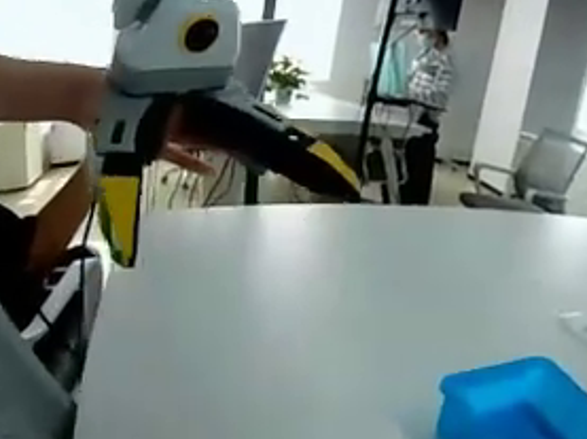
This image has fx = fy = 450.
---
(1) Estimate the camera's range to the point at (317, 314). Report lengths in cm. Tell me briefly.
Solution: That's 49.3 cm.
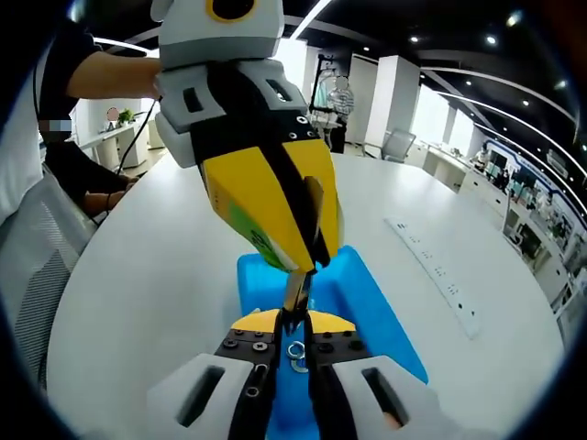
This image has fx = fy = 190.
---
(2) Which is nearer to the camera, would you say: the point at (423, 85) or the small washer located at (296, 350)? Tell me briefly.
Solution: Pretty sure it's the small washer located at (296, 350).
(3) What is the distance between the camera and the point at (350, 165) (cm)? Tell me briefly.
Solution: 62.2 cm or so.
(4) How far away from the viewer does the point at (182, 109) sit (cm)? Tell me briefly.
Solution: Its depth is about 6.4 cm.
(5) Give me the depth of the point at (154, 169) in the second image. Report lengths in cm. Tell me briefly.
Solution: It's 44.8 cm away.
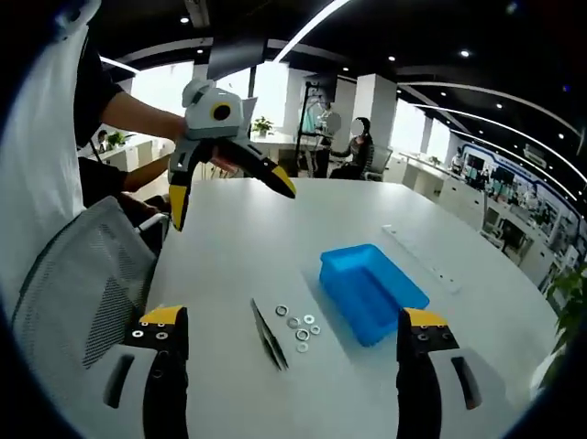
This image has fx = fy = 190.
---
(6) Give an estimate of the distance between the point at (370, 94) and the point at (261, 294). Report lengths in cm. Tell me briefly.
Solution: They're about 449.5 cm apart.
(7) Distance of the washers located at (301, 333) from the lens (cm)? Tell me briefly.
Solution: The washers located at (301, 333) sits about 23.4 cm away.
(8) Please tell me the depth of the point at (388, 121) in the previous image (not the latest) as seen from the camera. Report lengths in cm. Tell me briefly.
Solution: Depth: 320.6 cm.
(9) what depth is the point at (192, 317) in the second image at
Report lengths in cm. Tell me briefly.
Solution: I'd estimate 16.1 cm.
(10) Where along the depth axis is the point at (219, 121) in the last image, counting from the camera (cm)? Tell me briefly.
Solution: It's about 19.7 cm away.
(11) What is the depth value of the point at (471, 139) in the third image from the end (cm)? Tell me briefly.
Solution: It's roughly 451.5 cm from the lens.
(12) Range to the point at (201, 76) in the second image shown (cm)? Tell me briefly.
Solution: Somewhere near 7.4 cm.
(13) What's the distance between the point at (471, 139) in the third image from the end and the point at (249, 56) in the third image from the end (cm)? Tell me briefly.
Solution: ~411.8 cm
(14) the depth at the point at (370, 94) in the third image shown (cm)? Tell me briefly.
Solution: It's 327.4 cm away.
